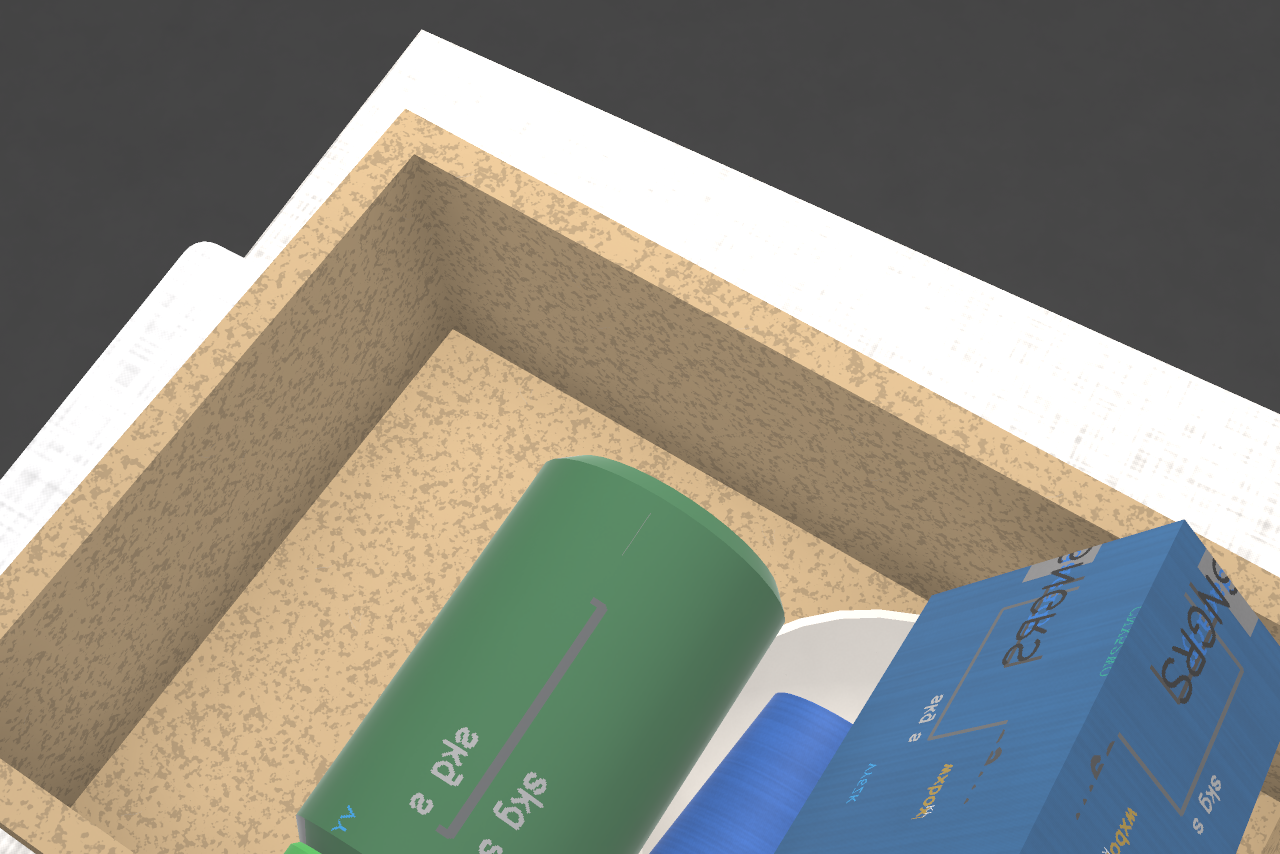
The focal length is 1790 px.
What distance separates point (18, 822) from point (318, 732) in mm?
145

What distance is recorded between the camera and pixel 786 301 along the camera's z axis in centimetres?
71.4

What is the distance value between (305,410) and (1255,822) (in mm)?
357

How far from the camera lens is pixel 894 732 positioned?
0.499 meters

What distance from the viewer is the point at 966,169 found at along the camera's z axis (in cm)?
185.1

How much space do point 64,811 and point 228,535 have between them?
14.2 centimetres

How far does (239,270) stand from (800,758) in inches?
13.05

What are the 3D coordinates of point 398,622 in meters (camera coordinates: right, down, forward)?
(-0.088, 0.071, 0.652)

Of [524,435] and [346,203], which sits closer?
[346,203]

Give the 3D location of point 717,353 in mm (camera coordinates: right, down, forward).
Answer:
(26, -24, 591)

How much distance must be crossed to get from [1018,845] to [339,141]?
457 mm

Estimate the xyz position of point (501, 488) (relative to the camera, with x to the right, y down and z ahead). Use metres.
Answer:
(-0.052, 0.023, 0.676)

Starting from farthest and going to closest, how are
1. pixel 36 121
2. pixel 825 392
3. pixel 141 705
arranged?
pixel 36 121 → pixel 141 705 → pixel 825 392

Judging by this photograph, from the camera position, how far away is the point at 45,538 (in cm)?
54.2

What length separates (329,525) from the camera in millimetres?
670

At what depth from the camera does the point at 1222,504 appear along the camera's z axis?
2.200ft

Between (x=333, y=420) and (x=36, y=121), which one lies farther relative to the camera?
(x=36, y=121)

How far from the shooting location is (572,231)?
23.16 inches

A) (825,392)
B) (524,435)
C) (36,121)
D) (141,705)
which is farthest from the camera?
(36,121)

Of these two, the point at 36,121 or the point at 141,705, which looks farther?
the point at 36,121

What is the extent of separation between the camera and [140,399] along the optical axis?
69.8 cm

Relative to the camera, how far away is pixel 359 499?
67.5 centimetres

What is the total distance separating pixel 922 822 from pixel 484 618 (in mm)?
127
